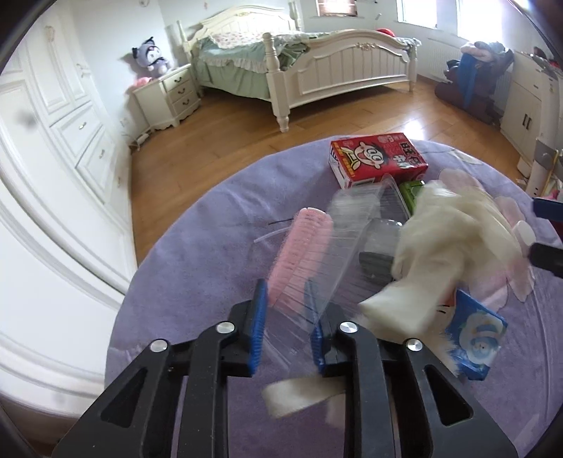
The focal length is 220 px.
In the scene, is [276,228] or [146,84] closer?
[276,228]

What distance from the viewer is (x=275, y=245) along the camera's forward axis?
17.0cm

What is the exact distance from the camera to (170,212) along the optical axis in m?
1.080

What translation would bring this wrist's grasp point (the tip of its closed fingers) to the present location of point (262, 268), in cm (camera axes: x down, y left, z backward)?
(-1.0, 1.5, -2.9)

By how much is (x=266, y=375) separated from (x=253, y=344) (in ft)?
0.216

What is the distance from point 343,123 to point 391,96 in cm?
98.0

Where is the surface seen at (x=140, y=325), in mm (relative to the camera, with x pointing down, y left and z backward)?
(73, 115, -137)

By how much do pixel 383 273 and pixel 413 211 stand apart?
0.063 meters

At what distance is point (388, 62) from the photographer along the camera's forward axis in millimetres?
1402

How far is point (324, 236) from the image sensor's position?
0.140 meters

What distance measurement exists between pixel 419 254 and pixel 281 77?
1.370 metres

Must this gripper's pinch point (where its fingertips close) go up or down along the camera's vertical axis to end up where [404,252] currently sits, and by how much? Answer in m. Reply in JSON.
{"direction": "up", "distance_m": 0.025}

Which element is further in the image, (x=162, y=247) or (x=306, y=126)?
(x=306, y=126)

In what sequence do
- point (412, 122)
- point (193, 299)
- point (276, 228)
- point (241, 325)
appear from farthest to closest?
point (412, 122)
point (276, 228)
point (193, 299)
point (241, 325)

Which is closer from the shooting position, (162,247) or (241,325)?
(241,325)

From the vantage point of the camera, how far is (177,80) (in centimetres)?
168.8

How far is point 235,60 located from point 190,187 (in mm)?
1105

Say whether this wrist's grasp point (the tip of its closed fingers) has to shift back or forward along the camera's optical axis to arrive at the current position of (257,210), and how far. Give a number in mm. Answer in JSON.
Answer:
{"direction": "forward", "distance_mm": 59}

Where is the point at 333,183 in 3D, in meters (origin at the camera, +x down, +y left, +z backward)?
(-0.048, -0.048, -0.197)

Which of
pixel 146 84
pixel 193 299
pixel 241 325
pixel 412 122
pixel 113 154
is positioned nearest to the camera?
pixel 241 325

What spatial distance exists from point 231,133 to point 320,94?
2.411 ft

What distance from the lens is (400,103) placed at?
1.578m

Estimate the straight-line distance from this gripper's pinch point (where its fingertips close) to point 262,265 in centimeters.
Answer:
3.6

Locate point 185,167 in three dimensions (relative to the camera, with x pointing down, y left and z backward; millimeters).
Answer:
(-466, 665, -1335)

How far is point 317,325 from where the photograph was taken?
8.5 centimetres

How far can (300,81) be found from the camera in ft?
3.877

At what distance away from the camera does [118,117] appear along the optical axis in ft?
4.946
